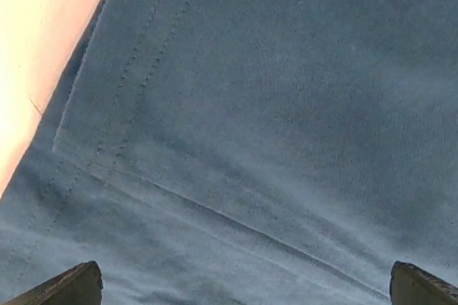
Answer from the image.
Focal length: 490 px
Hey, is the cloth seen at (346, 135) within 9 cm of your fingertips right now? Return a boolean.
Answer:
True
